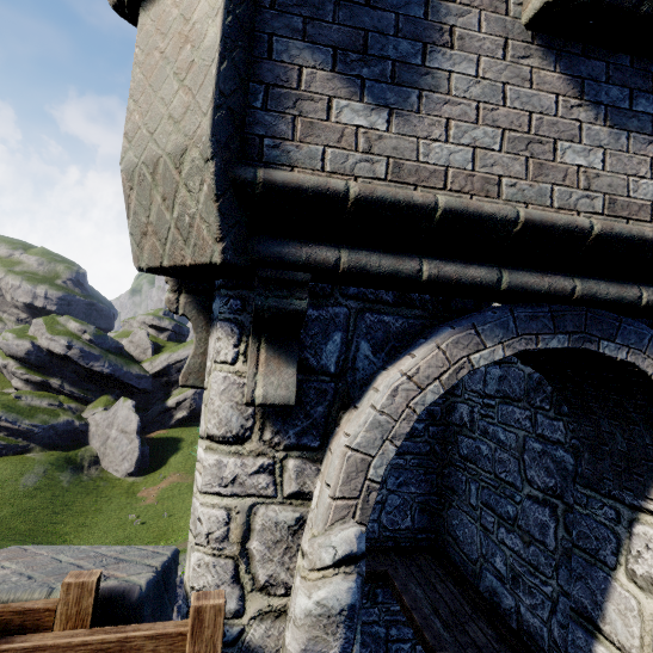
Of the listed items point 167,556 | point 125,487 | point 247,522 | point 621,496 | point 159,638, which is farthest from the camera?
point 125,487

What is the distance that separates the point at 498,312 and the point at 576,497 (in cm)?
299

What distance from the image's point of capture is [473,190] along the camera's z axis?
2.36 metres

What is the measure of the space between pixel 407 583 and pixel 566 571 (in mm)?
2357

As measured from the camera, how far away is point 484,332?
2.61 m

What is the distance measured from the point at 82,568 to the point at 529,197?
3.68m

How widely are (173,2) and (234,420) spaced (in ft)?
8.51

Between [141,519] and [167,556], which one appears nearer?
[167,556]

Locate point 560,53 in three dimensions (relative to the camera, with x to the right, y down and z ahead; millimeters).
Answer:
(1534, -1801, 2500)

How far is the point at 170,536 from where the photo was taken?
111 feet

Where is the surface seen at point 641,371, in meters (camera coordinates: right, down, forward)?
(2.28, 0.32, 2.88)

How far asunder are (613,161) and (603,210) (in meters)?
0.35

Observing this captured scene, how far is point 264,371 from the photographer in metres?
2.42

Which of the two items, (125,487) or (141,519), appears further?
(125,487)

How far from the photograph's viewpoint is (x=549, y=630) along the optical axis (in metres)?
4.63

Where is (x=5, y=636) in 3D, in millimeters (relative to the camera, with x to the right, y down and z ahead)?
(-1408, 1356, 1677)

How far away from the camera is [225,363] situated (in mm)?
2547

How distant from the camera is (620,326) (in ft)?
9.26

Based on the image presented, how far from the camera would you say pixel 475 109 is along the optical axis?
237 cm

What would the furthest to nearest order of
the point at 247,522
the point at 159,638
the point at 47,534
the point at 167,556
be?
the point at 47,534
the point at 167,556
the point at 247,522
the point at 159,638

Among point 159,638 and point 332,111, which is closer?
point 159,638

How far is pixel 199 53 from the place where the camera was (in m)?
1.98

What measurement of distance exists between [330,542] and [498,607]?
4.62 metres
